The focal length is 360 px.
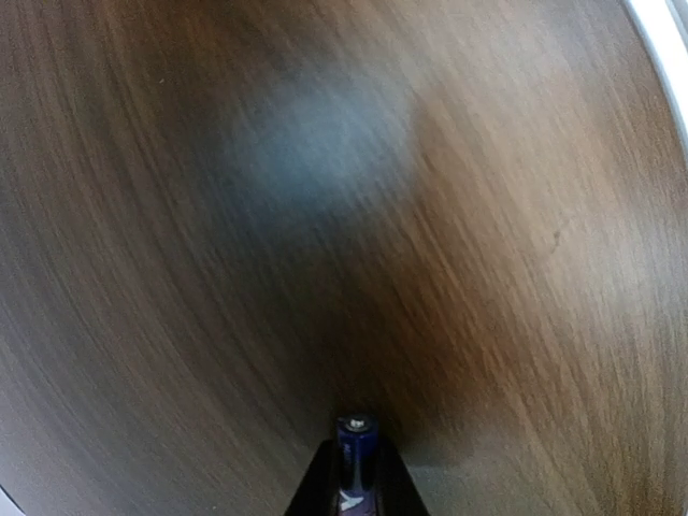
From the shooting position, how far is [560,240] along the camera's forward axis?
6.8cm

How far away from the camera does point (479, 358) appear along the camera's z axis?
0.080m

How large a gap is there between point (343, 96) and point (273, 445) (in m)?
0.097

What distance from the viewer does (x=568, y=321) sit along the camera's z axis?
2.88 inches

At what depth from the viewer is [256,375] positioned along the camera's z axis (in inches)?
3.63

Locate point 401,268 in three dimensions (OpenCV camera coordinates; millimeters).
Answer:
(10, 0, 76)

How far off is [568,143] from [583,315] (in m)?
0.039

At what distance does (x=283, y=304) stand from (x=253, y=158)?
0.112 feet

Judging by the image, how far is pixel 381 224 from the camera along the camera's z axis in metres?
0.074

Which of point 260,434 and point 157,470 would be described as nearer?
point 260,434

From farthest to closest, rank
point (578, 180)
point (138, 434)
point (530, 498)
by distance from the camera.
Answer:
point (138, 434) → point (530, 498) → point (578, 180)

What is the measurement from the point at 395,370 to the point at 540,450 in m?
0.052

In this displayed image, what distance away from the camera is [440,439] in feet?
0.292

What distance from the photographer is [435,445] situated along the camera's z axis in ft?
0.296

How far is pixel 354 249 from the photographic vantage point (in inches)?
3.01

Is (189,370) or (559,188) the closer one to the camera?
(559,188)

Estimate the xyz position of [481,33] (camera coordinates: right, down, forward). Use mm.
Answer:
(25, -46, 58)

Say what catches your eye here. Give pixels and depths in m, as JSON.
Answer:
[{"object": "table", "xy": [484, 268], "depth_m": 0.073}]
